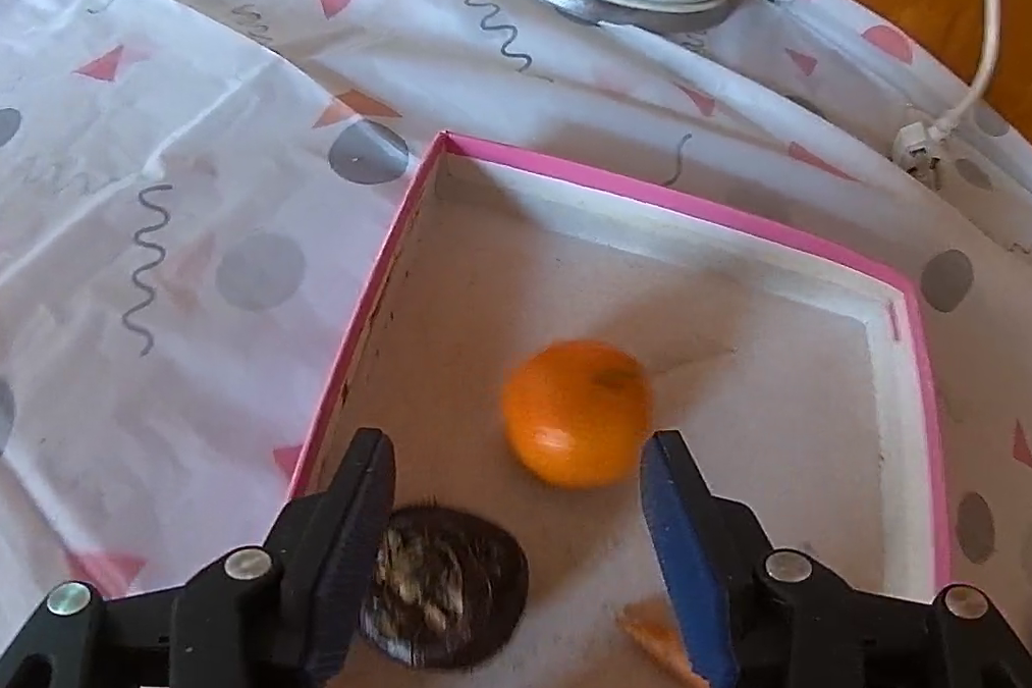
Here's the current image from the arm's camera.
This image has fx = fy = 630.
> how far away is the small orange at pixel [579, 404] from the camera in this shot
6 inches
> how far away is the dark round fruit at pixel [448, 574] from the camera in this shot
5 inches
> Is the small orange at pixel [579, 404]'s width bigger than 3 inches? Yes or no?
no
> Find the distance between the dark round fruit at pixel [448, 574] and the small orange at pixel [579, 404].
2 inches
